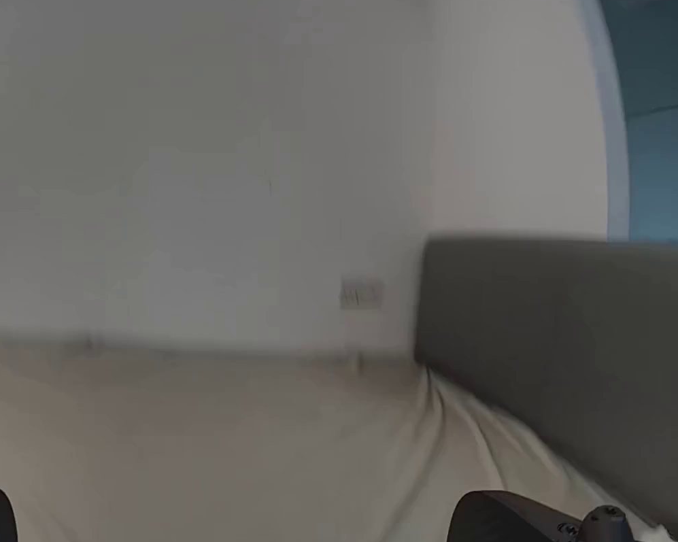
### The spot at pixel (176, 97) vs the spot at pixel (349, 530): how much deeper into the scene is the first?
a. 0.7 ft
b. 1.3 ft
c. 0.4 ft
d. 2.5 ft
d.

### Report the depth value at the spot at pixel (555, 350).
a. 2.8 ft
b. 1.3 ft
a.

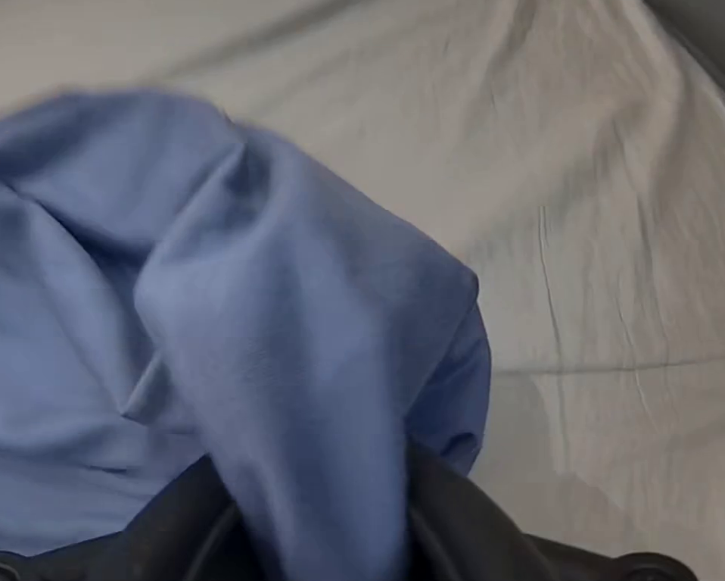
### The spot at pixel (328, 113) vs the spot at pixel (324, 570): how much deeper into the scene is the first?
a. 0.6 ft
b. 0.3 ft
c. 0.1 ft
a.

### Report the depth value at the spot at pixel (585, 101).
a. 2.1 ft
b. 0.9 ft
c. 1.4 ft
d. 3.3 ft
b.

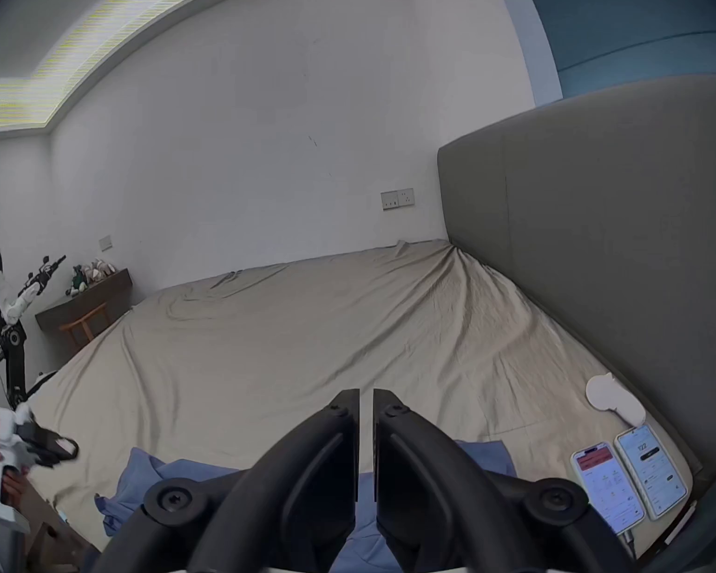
### The spot at pixel (166, 406) vs the spot at pixel (415, 442): how much deeper into the scene is the first?
a. 2.9 ft
b. 0.3 ft
c. 1.4 ft
d. 0.6 ft
c.

### Report the depth value at the spot at pixel (147, 167).
a. 4.2 ft
b. 6.4 ft
c. 15.1 ft
d. 9.8 ft
a.

